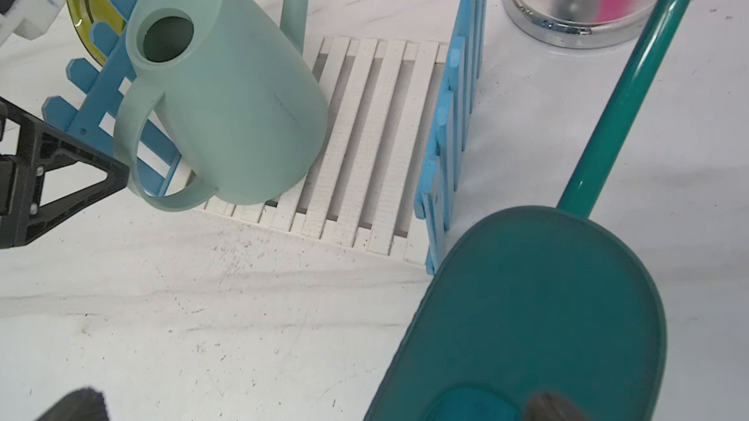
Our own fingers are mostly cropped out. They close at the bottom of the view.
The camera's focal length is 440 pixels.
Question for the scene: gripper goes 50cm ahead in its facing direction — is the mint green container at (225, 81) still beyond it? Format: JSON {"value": false}
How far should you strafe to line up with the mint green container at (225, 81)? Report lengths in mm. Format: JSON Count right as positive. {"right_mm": -68}
